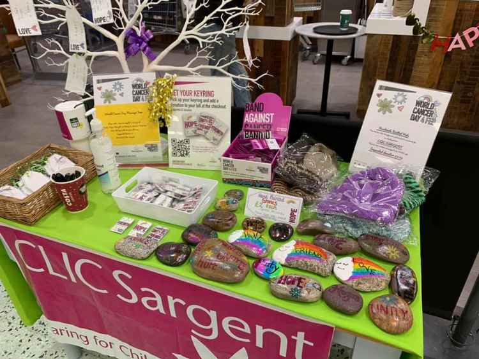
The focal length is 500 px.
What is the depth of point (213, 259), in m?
1.074
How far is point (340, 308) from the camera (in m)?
0.991
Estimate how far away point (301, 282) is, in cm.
103.0
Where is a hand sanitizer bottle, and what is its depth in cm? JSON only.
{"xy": [103, 155], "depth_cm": 125.6}
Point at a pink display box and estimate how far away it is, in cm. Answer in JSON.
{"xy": [262, 129], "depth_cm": 137.6}
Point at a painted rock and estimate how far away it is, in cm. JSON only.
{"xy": [305, 257], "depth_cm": 108.0}
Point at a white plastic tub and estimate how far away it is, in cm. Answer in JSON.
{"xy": [161, 210], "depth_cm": 119.8}
